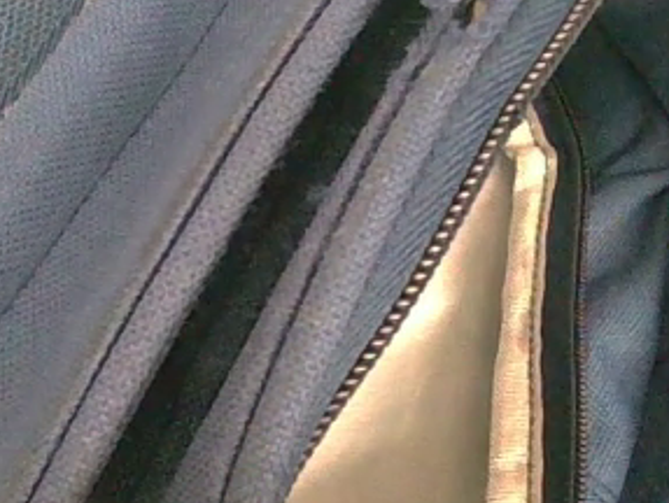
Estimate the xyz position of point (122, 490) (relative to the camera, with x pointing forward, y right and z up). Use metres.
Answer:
(0.105, -0.025, -0.028)

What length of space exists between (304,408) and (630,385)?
0.15 metres

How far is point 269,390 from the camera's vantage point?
0.09 metres

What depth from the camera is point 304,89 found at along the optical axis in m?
0.10

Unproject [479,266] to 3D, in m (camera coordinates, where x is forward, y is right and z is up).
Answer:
(0.249, 0.037, -0.004)

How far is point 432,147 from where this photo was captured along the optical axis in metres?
0.10

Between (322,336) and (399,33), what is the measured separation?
0.04m

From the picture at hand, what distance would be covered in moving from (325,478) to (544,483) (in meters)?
0.05

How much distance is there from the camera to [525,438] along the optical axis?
0.22m

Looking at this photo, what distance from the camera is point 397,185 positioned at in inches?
3.86

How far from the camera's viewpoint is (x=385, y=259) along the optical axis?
0.10 m

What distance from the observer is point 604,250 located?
0.23 meters

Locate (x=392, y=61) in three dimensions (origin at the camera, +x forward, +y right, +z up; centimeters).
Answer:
(10.8, 0.6, 2.2)

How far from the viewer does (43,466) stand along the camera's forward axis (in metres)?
0.10

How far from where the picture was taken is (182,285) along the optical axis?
98 millimetres
